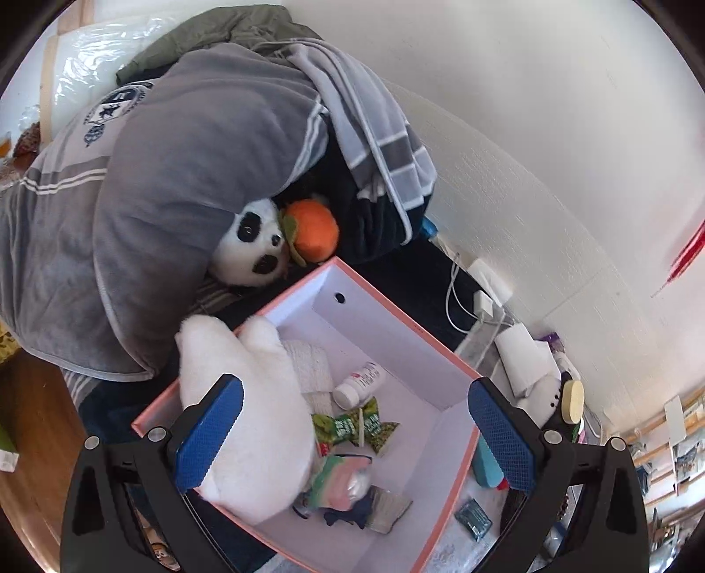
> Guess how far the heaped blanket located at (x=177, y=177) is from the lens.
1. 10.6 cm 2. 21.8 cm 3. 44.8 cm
2. 21.8 cm
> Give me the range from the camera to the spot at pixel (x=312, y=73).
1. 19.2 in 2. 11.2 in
2. 11.2 in
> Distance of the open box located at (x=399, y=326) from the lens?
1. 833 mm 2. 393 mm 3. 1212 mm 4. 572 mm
2. 393 mm
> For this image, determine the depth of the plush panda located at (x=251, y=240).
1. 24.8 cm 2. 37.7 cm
2. 37.7 cm
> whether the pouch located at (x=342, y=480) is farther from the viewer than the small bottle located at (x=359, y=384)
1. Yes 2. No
2. No
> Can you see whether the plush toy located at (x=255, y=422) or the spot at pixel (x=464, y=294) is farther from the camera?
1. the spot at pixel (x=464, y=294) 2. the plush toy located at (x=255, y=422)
1. the spot at pixel (x=464, y=294)
